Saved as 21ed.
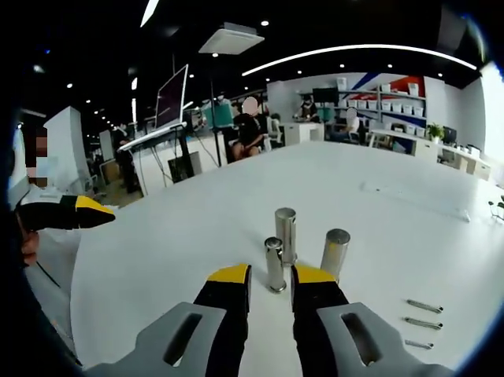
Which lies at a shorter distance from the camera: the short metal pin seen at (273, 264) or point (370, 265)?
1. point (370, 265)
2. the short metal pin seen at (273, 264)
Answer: 2
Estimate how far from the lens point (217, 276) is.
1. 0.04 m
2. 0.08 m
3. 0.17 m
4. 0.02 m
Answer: 2
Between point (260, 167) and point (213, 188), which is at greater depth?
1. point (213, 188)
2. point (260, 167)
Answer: 2
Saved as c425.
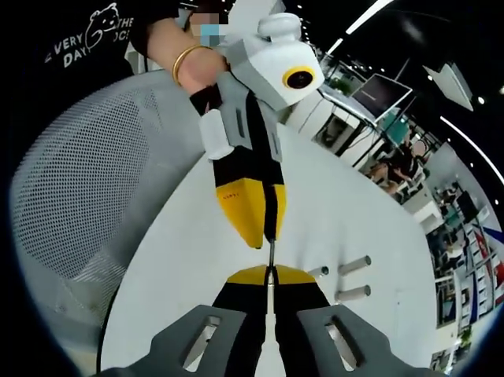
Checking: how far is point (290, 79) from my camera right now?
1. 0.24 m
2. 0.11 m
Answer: 2
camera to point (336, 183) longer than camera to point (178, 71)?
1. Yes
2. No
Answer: 1
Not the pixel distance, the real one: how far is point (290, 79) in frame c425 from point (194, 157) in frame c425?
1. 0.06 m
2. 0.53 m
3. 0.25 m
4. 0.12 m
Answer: 3
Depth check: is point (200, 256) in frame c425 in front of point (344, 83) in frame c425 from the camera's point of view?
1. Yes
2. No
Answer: 1
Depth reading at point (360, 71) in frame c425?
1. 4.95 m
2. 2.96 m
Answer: 2
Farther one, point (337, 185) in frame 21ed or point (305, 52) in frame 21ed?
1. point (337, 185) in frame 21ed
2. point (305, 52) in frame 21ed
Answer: 2
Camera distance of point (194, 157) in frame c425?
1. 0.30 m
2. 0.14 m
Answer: 1
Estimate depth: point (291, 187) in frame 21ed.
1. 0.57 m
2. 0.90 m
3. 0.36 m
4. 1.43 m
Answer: 3
